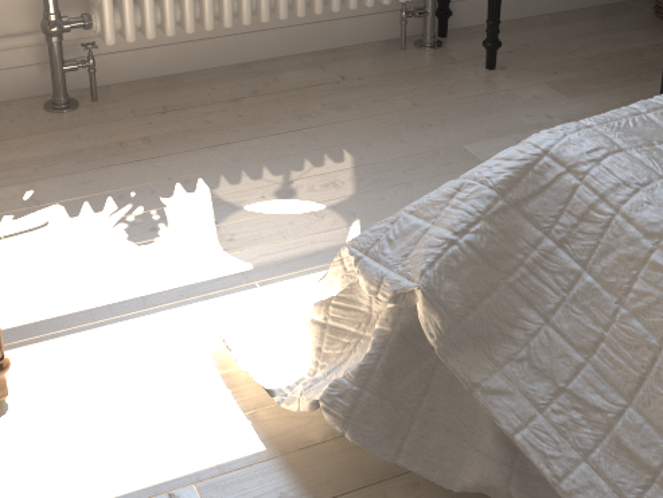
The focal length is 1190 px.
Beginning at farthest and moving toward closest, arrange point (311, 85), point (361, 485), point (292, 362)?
point (311, 85) → point (292, 362) → point (361, 485)

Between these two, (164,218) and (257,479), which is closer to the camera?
(257,479)

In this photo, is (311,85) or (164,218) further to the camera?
(311,85)

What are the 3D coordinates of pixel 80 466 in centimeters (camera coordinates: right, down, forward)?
(-35, 30, 176)

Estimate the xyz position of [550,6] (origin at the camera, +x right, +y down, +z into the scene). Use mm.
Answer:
(641, -708, 3391)

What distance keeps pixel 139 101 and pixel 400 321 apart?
145cm

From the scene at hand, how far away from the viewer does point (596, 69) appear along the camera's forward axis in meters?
3.03

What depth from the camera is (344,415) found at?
1584 millimetres

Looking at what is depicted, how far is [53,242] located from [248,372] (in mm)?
628

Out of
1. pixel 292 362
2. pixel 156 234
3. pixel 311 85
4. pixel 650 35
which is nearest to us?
pixel 292 362

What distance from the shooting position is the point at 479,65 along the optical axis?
10.0 feet

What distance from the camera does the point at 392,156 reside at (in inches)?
102

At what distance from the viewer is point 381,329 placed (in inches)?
63.5

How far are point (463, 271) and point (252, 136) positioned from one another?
4.15 feet

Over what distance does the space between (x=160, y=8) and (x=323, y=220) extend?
762 mm

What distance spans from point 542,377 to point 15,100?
1.82 meters

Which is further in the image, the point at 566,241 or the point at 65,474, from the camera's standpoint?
the point at 65,474

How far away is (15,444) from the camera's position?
1800 millimetres

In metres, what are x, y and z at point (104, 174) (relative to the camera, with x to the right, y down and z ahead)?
(-0.48, -0.16, 2.53)

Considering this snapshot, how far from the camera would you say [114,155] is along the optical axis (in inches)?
103

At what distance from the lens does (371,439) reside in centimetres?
158

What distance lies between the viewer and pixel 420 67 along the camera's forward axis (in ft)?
9.98

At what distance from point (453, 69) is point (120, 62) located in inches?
33.1
